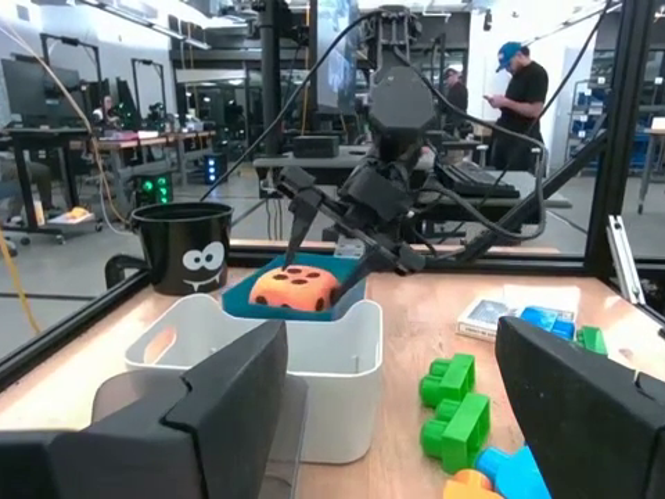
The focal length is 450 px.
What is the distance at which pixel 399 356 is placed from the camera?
49.0 cm

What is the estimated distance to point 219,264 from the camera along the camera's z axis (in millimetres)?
602

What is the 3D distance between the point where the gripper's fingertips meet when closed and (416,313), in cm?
50.6

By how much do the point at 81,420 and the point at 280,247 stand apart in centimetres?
49.5

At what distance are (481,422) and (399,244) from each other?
0.197 m

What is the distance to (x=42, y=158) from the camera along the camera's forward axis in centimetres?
387.0

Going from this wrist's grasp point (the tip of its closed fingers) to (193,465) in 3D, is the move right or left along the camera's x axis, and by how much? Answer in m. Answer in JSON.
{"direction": "left", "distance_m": 0.032}

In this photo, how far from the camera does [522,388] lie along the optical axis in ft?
0.298

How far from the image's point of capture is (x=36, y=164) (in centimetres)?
367.0

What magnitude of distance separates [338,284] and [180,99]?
453.0 centimetres

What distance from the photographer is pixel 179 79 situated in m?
4.527

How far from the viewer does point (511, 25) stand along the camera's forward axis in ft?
13.139

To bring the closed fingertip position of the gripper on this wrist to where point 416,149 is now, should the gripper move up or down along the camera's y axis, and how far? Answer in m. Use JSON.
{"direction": "up", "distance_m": 0.125}

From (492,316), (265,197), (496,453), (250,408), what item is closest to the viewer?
(250,408)

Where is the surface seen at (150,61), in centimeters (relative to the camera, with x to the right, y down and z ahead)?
(-176.0, -181.8, 440.4)

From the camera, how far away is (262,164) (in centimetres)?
116.1

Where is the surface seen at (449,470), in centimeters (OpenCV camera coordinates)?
(8.6, 16.3, 32.4)

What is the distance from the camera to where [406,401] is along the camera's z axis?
16.30 inches

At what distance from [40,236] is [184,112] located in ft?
5.675

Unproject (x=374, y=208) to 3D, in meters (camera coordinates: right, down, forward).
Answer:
(0.042, -0.040, 0.438)

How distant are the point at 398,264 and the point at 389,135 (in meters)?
0.131

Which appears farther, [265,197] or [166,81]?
[166,81]

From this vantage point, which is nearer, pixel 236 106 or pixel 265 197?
pixel 265 197

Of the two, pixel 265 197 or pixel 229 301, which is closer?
pixel 229 301

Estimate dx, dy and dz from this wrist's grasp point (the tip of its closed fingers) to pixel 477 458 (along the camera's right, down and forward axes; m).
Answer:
(0.096, 0.137, 0.223)

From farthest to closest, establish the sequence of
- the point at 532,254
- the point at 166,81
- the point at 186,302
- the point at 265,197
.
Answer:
the point at 166,81 > the point at 265,197 > the point at 532,254 > the point at 186,302

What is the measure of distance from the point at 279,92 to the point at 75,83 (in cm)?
349.7
